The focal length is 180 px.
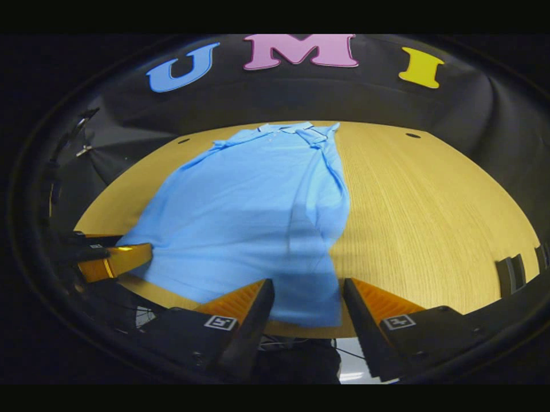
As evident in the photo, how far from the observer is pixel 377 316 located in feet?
0.208

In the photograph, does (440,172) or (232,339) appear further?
(440,172)

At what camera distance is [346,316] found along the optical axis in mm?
114

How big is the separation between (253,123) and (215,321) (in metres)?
0.784

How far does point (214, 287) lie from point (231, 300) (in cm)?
6.8

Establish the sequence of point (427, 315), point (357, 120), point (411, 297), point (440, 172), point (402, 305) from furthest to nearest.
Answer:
1. point (357, 120)
2. point (440, 172)
3. point (411, 297)
4. point (402, 305)
5. point (427, 315)

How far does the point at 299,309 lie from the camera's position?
0.417 feet

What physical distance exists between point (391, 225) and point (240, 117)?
2.452ft

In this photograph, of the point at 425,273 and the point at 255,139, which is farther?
the point at 255,139

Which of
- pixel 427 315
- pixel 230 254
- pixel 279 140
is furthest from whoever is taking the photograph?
pixel 279 140

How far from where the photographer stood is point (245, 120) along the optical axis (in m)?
0.670

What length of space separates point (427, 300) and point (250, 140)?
0.538m

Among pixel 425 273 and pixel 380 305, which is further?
pixel 425 273

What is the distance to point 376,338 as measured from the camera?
0.046 m

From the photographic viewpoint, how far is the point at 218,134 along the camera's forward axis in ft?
2.020

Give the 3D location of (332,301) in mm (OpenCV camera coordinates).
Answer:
(47, 97, 126)

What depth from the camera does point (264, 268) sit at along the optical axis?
16.5cm

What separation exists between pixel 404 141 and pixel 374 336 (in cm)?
57.8

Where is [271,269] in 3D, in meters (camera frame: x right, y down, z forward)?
(-0.005, 0.071, 0.163)

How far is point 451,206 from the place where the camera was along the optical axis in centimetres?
16.6

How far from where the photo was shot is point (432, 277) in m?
0.107

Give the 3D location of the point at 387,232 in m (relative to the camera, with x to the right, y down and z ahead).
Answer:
(0.128, 0.033, 0.166)

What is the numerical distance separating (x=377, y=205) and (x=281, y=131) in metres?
0.418
